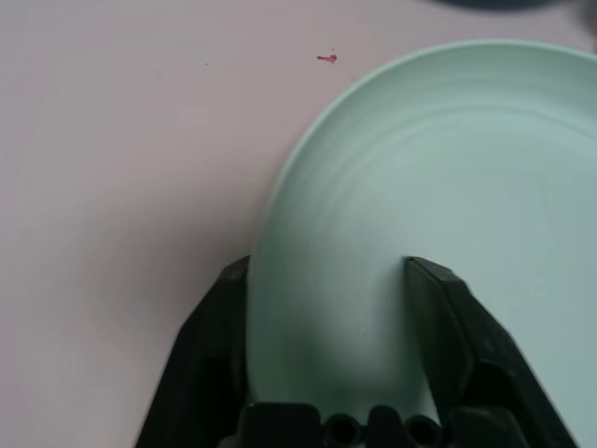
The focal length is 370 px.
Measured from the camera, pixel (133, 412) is 4 inches away.
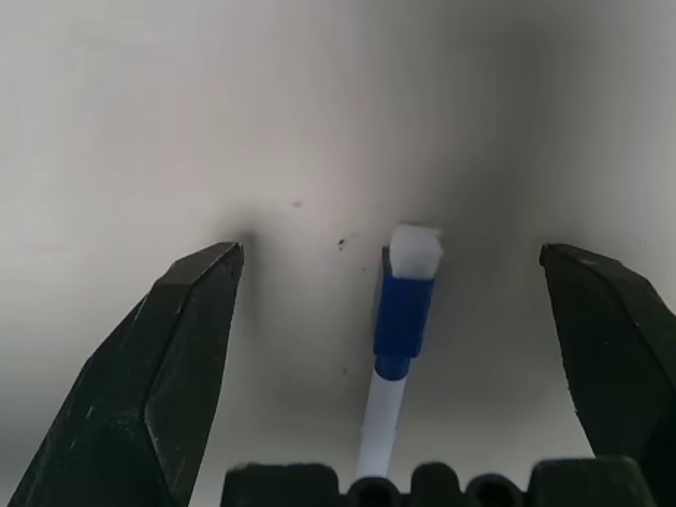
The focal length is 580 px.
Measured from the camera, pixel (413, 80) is 4 inches away.
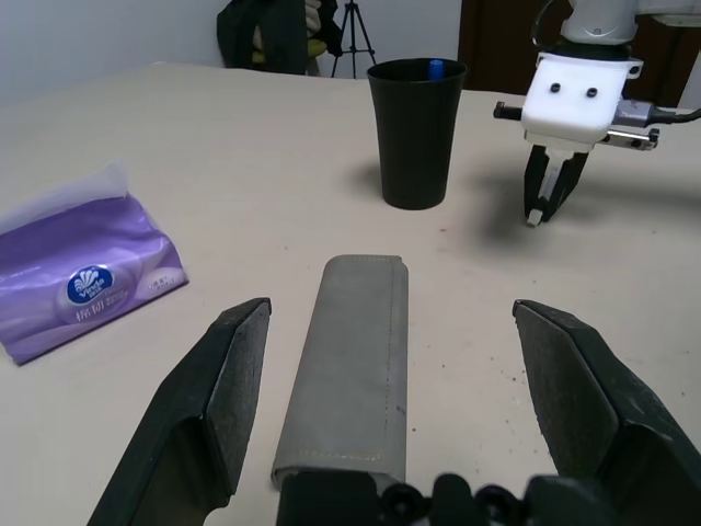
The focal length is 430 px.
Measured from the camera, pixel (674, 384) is 9 inches away.
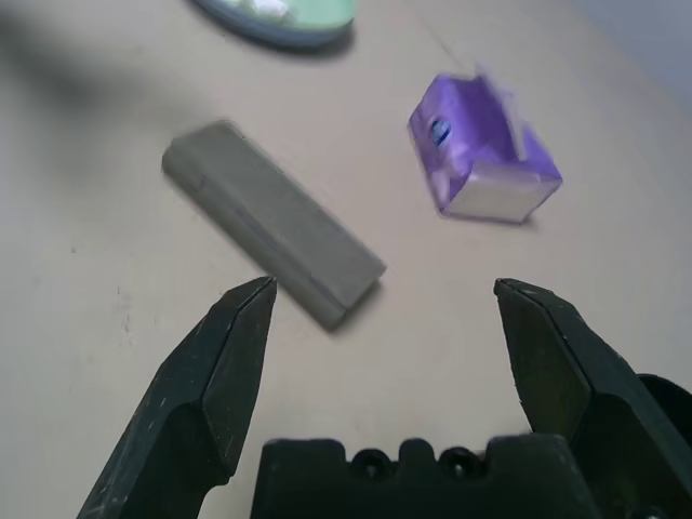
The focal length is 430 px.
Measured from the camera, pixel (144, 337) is 8 inches away.
